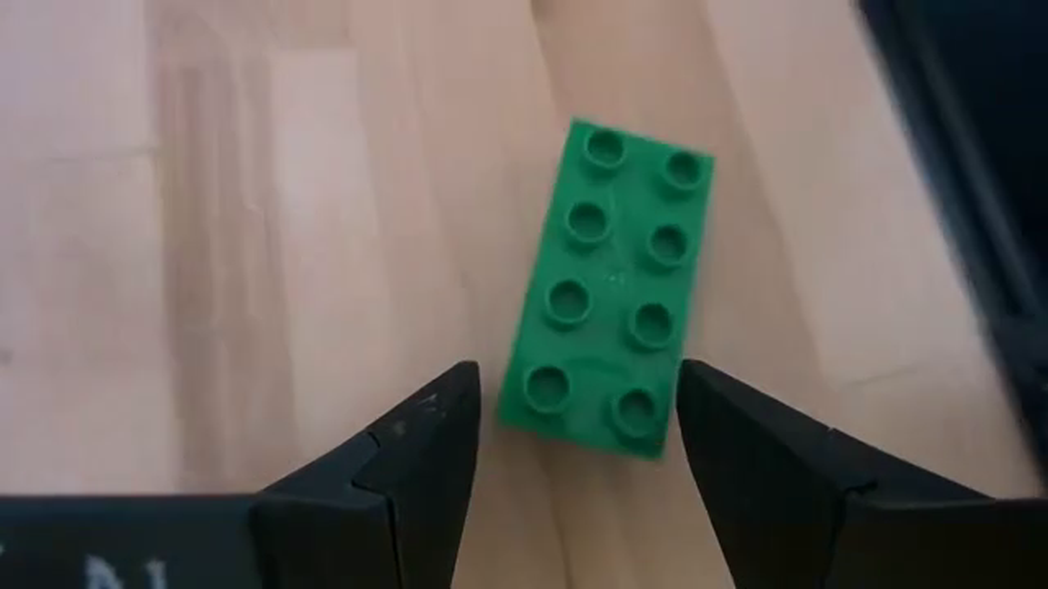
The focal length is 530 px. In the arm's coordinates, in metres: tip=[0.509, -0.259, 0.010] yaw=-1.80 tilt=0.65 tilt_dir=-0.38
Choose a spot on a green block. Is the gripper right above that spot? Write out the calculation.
Green block: pixel (591, 375)
Spot straight below the gripper: (577, 392)
Offset right in the image ~ 0.000 m
Offset up in the image ~ 0.001 m
Image right, in the arm's axes = (cos(yaw), sin(yaw)) = (cos(-1.80), sin(-1.80)) = (-0.227, -0.974)
Image up, in the arm's axes = (-sin(yaw), cos(yaw)) = (0.974, -0.227)
Move = offset right * image right + offset up * image up = 0.000 * (-0.227, -0.974) + 0.001 * (0.974, -0.227) = (0.001, 0.000) m
New position = tip + move = (0.509, -0.259) + (0.001, 0.000) = (0.510, -0.259) m
Length of the move = sqrt(0.001**2 + 0.000**2) = 0.001 m
Lined up (within 0.02 m)? 0.001 < 0.02, so yes
